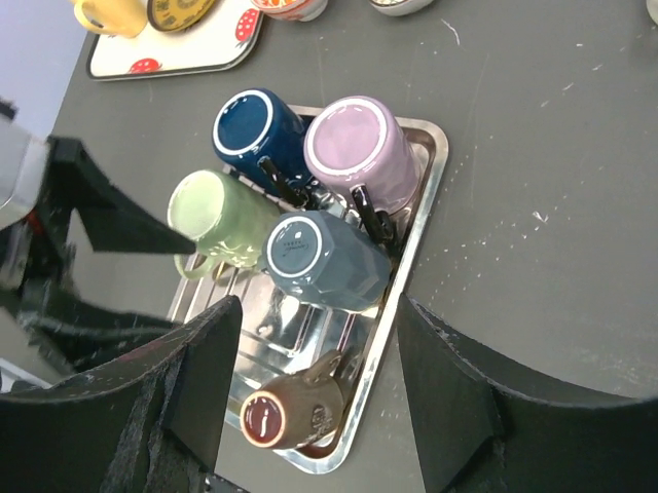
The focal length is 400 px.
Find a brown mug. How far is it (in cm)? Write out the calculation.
Location: (295, 410)
Endpoints: (283, 375), (315, 441)
Span in the image = √((315 − 283)² + (441 − 375)²) = 73 px
True span ≈ 6.1 cm
Distance = focal length × true span / span in the image = 400 × 6.1 / 73 = 33.4 cm
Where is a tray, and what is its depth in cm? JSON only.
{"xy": [286, 334], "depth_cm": 41.5}
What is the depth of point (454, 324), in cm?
34.9
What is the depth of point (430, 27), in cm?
42.7
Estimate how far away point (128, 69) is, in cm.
63.6
